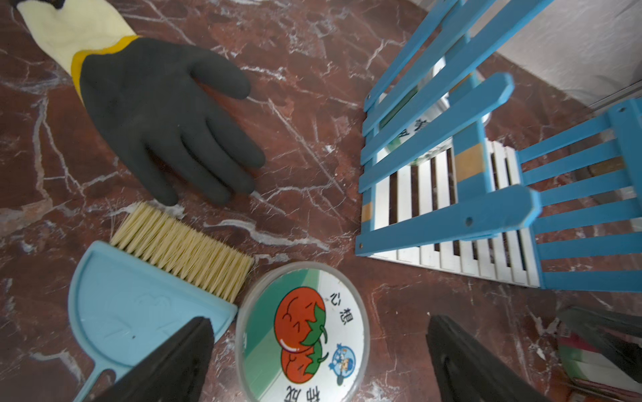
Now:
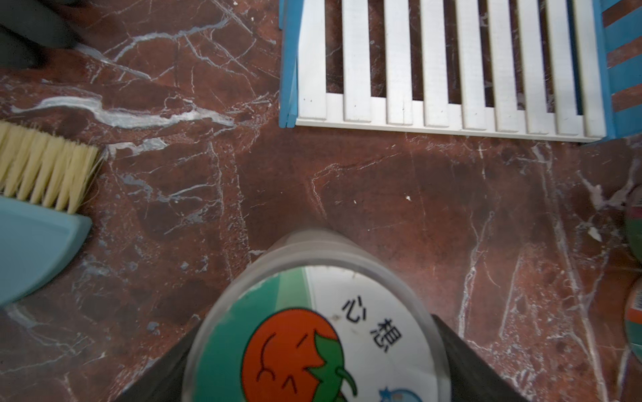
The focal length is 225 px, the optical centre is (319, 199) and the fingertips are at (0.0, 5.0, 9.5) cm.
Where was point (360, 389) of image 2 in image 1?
out of view
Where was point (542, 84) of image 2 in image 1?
[503, 249]
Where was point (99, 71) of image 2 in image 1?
[257, 206]
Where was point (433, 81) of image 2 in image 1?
[445, 241]
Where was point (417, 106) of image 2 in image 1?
[436, 254]
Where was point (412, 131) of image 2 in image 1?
[431, 268]
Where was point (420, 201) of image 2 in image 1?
[435, 317]
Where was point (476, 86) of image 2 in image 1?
[468, 247]
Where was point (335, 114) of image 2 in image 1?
[392, 255]
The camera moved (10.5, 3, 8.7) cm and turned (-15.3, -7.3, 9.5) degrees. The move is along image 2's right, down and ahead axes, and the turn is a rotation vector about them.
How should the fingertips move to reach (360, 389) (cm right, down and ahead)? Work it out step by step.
In image 1: out of view, so can't triangulate
Depth by eye ≈ 6.9 cm
Right of the camera ≈ 1.3 cm
Down from the camera ≈ 5.4 cm
From the fingertips = (right, down, depth) - fingertips = (1.3, 5.4, 6.9) - (0.0, 5.0, 9.5) = (1.3, 0.4, -2.6) cm
Is that point where the fingertips would close? maybe
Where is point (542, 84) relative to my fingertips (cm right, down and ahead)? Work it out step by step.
In image 1: (503, 249)
Lens distortion: small, but non-square pixels can throw off triangulation
Depth by eye ≈ 18.9 cm
Right of the camera ≈ 18.8 cm
Down from the camera ≈ -9.1 cm
From the fingertips = (right, down, depth) - fingertips = (18.8, -9.1, 18.9) - (0.0, 5.0, 9.5) = (18.8, -14.1, 9.4) cm
Is that point where the fingertips would close? no
